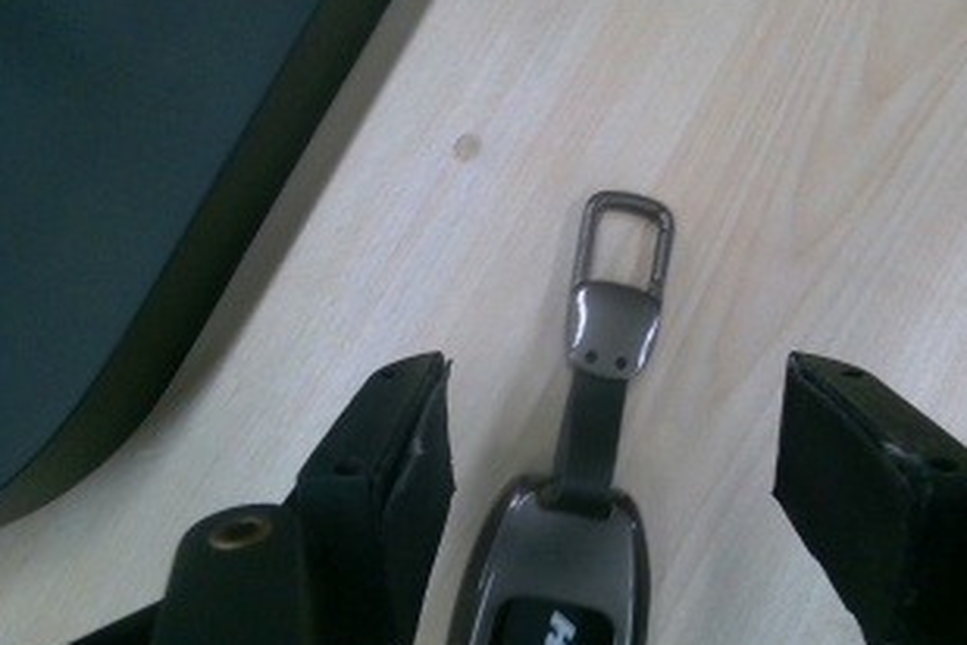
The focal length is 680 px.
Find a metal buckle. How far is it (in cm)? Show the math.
Location: (611, 308)
Endpoints: (604, 377), (632, 194)
Size in the image = √((632 − 604)² + (377 − 194)²) = 185 px
Real size ≈ 4.3 cm
Depth = focal length × real size ÷ size in the image = 680 × 4.3 ÷ 185 = 15.8 cm
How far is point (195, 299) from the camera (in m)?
0.140
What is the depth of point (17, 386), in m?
0.148
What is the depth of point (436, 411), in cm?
9.4
